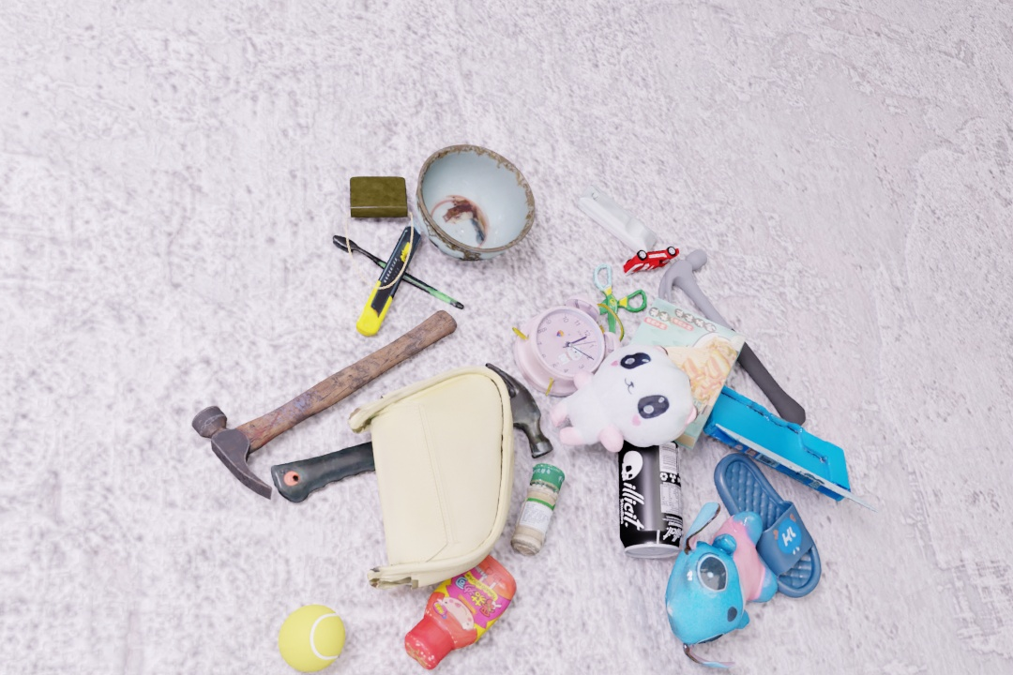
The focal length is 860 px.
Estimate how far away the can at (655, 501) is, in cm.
110.1
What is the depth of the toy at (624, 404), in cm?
107.4
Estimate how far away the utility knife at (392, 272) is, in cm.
108.7
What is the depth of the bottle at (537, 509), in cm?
104.7
